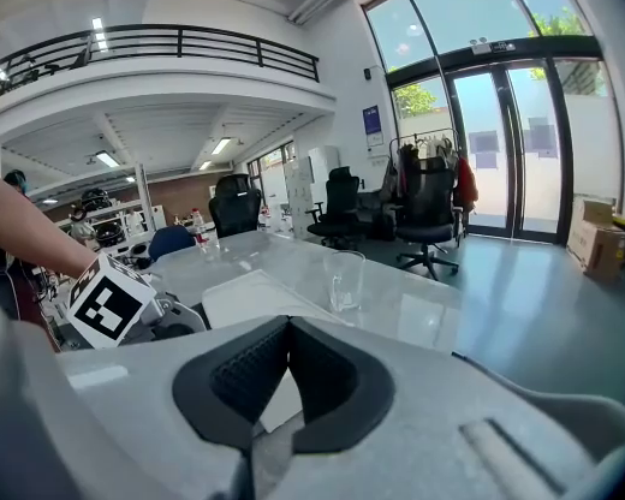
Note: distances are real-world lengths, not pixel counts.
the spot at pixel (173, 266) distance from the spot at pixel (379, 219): 275.4 centimetres.
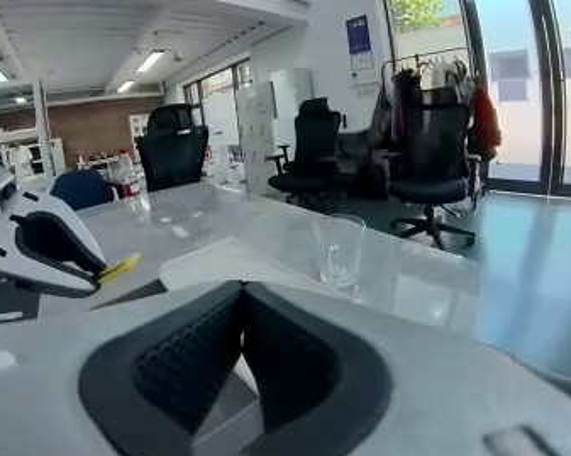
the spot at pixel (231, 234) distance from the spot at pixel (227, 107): 454.7 centimetres.
